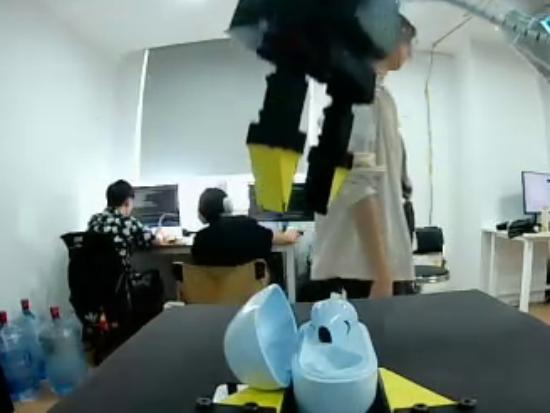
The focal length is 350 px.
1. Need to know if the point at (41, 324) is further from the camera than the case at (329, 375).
Yes.
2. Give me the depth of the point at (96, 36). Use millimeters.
Roughly 2561 mm.
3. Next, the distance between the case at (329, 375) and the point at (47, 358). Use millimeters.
Roughly 2048 mm.
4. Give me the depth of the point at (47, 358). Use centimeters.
Roughly 150.5 cm.
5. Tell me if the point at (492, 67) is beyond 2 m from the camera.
Yes.
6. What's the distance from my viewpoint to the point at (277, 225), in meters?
Roughly 2.772 m.
